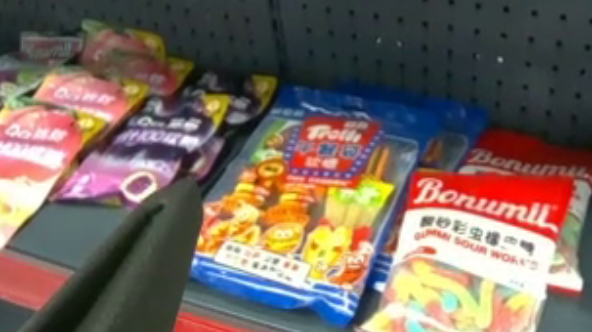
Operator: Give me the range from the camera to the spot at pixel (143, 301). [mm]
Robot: 100 mm
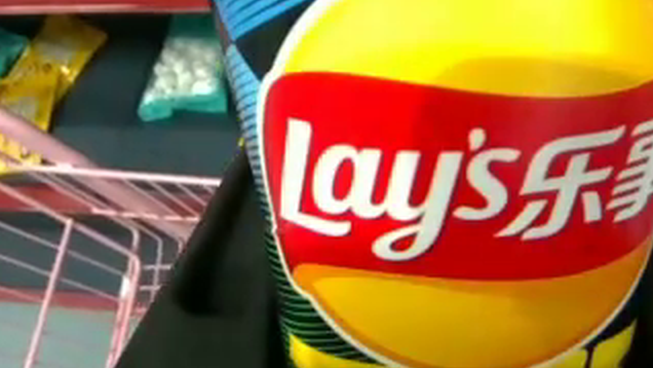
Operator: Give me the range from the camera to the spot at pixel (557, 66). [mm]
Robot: 48 mm
